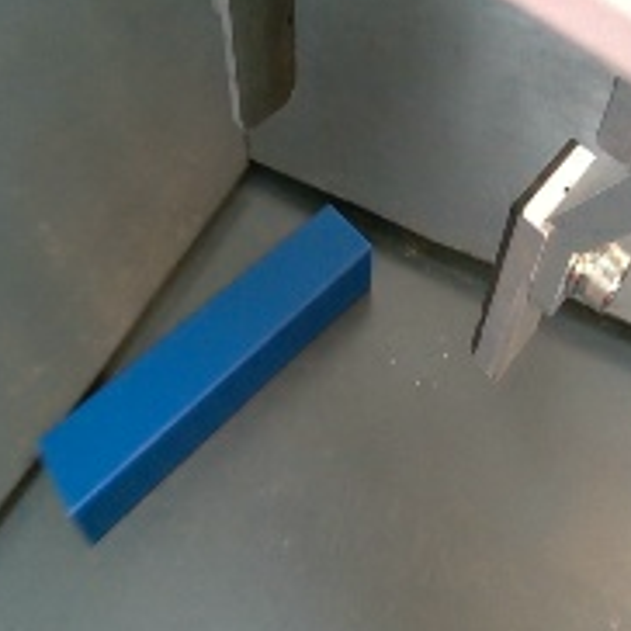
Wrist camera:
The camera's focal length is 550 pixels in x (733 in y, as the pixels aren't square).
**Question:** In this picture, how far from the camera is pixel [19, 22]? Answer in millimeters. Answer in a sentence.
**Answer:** The camera sees pixel [19, 22] at a depth of 234 mm.

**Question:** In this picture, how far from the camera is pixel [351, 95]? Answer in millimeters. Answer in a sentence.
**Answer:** The camera sees pixel [351, 95] at a depth of 280 mm.

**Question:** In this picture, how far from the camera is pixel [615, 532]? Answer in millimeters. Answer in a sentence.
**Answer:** The camera sees pixel [615, 532] at a depth of 202 mm.

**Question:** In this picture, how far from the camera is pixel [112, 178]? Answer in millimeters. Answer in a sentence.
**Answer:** The camera sees pixel [112, 178] at a depth of 252 mm.

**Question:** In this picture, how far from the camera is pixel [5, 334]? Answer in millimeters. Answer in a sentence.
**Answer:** The camera sees pixel [5, 334] at a depth of 218 mm.

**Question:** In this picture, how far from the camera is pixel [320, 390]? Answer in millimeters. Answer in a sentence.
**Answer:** The camera sees pixel [320, 390] at a depth of 239 mm.

